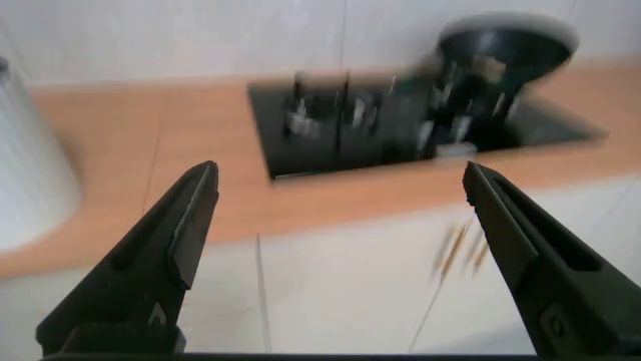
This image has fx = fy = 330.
Q: Estimate the real-world distance between the point at <240, 111> and the point at <123, 172>. Use centimetres. Digits only.
A: 27.8
Q: how far between the point at <243, 104> and the point at <447, 170>
Use centimetres. Digits only.
A: 46.6
Q: The point at <375, 67> from the point at <537, 106>, distance, in centimetres? Digits only.
A: 44.7
Q: Estimate depth: the point at <243, 104>. Use centimetres. Digits only.
A: 75.3
Q: Is the point at <123, 172> farther from the camera than the point at <240, 111>, or is it the other way around?
A: point at <240, 111>
